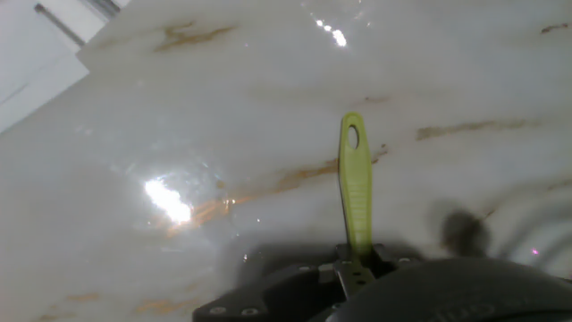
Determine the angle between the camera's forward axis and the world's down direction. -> 14 degrees
